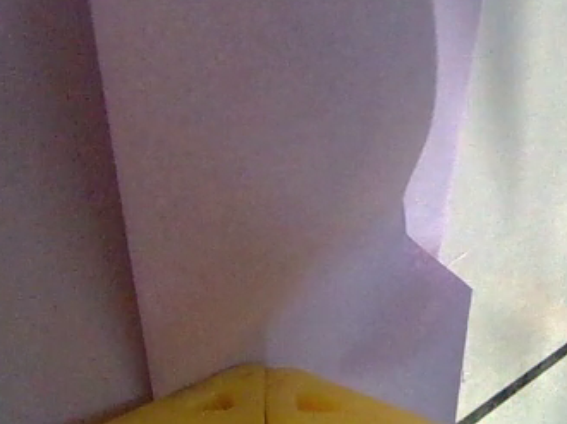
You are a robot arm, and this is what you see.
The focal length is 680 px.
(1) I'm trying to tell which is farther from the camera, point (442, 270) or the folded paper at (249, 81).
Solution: Farther: point (442, 270)
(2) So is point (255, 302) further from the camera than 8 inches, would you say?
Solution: No
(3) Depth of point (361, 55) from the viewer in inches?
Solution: 3.5 inches, roughly.
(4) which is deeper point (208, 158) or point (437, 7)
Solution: That would be point (437, 7).
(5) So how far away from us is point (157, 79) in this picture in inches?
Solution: It's roughly 2.7 inches from the lens.
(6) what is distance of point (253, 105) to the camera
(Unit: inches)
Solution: It's roughly 3.1 inches from the lens.
